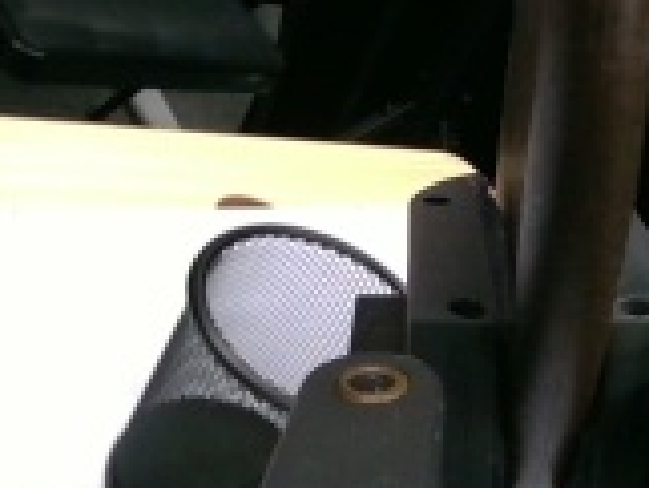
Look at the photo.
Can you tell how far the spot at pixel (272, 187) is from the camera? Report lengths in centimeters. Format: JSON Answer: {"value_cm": 55.2}
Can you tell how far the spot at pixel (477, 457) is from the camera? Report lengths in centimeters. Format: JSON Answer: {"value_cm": 8.4}
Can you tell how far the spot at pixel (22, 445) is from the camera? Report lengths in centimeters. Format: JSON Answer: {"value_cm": 32.6}
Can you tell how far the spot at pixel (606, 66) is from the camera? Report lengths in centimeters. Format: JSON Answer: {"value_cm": 6.2}
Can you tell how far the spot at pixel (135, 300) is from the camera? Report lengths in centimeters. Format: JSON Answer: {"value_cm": 40.5}
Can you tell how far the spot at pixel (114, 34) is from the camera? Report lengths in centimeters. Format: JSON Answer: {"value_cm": 104.6}
